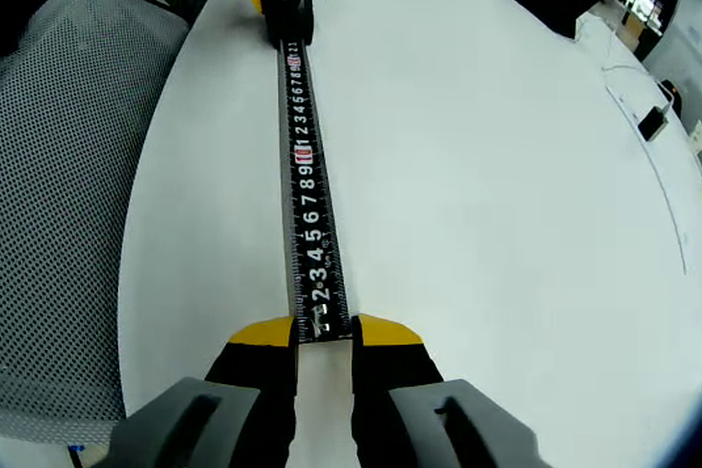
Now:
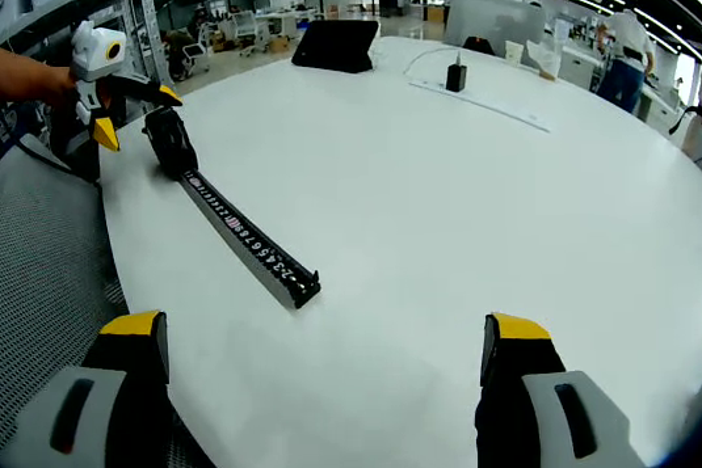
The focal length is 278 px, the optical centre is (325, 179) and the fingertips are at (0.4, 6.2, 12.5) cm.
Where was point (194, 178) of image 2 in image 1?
[296, 56]
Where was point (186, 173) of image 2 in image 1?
[290, 45]
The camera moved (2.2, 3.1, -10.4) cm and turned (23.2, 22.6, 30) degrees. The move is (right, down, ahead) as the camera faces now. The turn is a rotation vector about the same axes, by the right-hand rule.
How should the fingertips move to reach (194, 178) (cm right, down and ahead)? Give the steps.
In image 1: (296, 56)
Lens distortion: too large to triangulate
Estimated depth ~ 30.6 cm
Right of the camera ~ -15.5 cm
Down from the camera ~ -0.1 cm
From the fingertips = (right, down, depth) - fingertips = (-15.5, -0.1, 30.6) - (0.4, 6.2, 12.5) = (-15.9, -6.3, 18.1) cm
If I closed now, would that point be between the fingertips? no
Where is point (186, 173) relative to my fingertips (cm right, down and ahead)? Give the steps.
In image 1: (290, 45)
Lens distortion: too large to triangulate
Estimated depth ~ 31.6 cm
Right of the camera ~ -17.2 cm
Down from the camera ~ -0.7 cm
From the fingertips = (right, down, depth) - fingertips = (-17.2, -0.7, 31.6) - (0.4, 6.2, 12.5) = (-17.6, -6.9, 19.1) cm
If I closed now, would that point be between the fingertips? no
